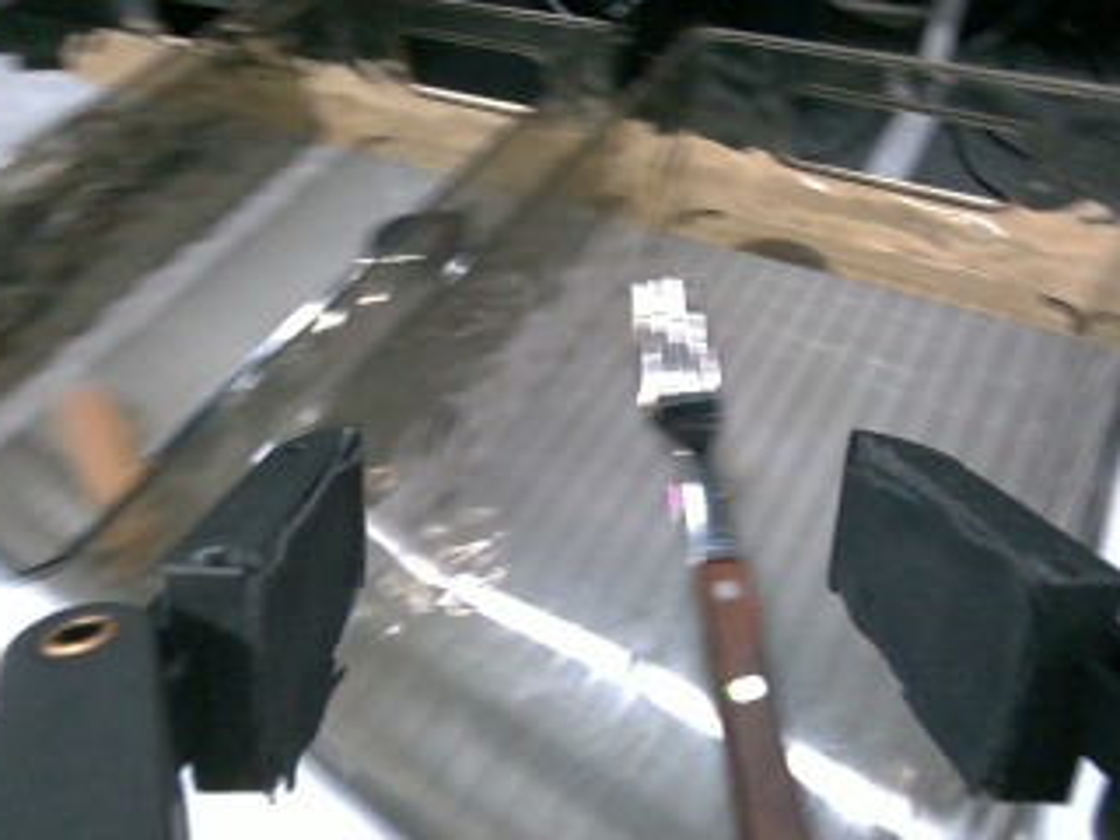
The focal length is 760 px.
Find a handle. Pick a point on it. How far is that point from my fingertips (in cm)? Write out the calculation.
Where the fingertips would meet: pixel (584, 464), depth ≈ 11.2 cm
Handle: pixel (733, 614), depth ≈ 20.2 cm
Ahead = object depth - fingertip depth = 20.2 - 11.2 = 9.0 cm
Right of the fingertips ≈ 4.7 cm
Down from the fingertips ≈ 4.5 cm
Straight-line distance = sqrt(ahead^2 + right^2 + down^2) = sqrt(9.0^2 + 4.7^2 + 4.5^2) = 11.1 cm
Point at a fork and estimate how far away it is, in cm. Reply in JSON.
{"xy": [677, 362], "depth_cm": 26.9}
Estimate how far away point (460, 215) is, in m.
0.237
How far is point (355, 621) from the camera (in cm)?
22.5
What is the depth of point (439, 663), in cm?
21.3
